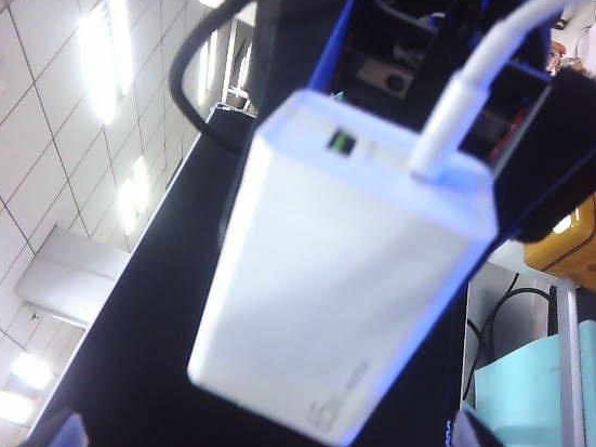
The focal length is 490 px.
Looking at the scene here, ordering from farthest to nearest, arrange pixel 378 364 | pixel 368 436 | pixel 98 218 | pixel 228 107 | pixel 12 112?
pixel 98 218 → pixel 12 112 → pixel 228 107 → pixel 368 436 → pixel 378 364

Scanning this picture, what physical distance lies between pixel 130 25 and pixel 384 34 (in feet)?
11.753

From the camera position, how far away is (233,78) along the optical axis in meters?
4.381

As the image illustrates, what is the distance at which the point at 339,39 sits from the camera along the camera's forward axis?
14.5cm

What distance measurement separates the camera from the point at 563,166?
0.406 ft

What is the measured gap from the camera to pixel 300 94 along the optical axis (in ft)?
0.327

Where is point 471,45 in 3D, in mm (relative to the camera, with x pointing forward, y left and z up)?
(154, -55, 56)

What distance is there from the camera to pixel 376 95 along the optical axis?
0.580 ft

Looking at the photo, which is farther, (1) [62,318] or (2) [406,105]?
(1) [62,318]

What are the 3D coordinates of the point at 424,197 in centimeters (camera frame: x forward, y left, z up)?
(8.2, -2.1, 0.4)

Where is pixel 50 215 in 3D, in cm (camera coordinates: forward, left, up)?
(321.0, 158.3, 4.9)

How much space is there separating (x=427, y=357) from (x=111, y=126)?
349.9 cm

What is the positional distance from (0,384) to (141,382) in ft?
11.807

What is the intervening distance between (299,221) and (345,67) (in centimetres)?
10.4

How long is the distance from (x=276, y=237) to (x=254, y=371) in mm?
35

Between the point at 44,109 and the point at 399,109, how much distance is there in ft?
9.968

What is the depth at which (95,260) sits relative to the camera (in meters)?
3.388

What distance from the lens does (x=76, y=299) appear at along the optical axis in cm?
324.6

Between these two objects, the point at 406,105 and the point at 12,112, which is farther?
the point at 12,112

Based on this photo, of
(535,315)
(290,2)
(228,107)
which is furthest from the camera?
(535,315)

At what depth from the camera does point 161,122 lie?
429.4 centimetres

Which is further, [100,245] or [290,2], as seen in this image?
[100,245]

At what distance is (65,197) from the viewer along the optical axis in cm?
329.1
